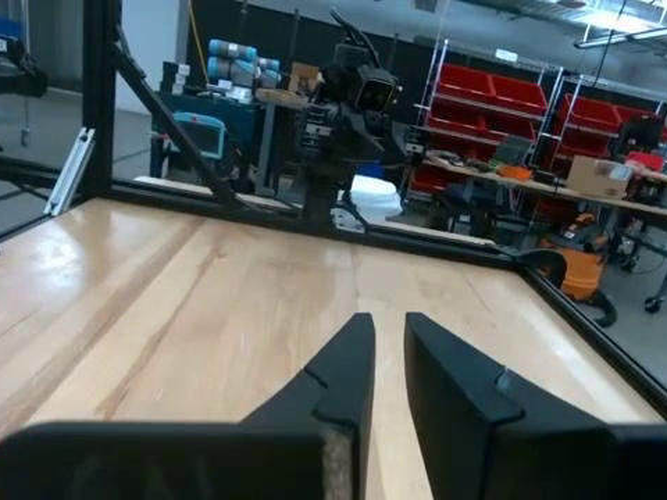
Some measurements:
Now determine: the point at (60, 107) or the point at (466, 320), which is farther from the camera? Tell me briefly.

The point at (60, 107), by depth.

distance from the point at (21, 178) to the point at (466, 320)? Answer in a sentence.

They're about 27.4 inches apart.

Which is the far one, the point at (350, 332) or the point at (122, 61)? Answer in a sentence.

I'd go with the point at (122, 61).

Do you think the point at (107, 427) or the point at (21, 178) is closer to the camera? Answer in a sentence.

The point at (107, 427) is closer.

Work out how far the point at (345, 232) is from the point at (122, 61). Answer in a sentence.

The distance is about 16.1 inches.

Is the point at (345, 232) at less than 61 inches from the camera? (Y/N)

Y

